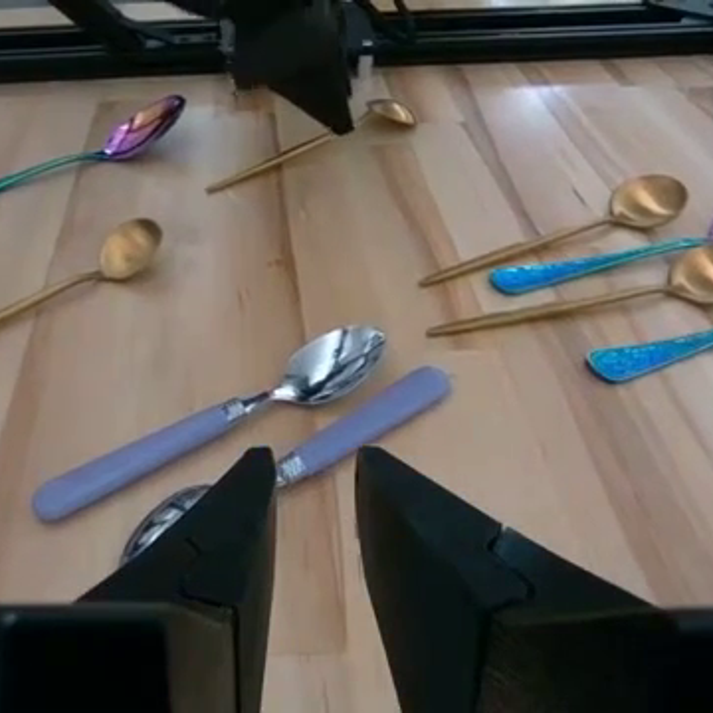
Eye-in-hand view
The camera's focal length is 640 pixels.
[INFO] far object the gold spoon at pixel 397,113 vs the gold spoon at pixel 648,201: the gold spoon at pixel 397,113
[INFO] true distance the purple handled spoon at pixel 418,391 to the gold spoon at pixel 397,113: 0.265 m
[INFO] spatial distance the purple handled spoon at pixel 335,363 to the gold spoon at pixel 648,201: 0.237 m
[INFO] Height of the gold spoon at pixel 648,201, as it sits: 0.018 m
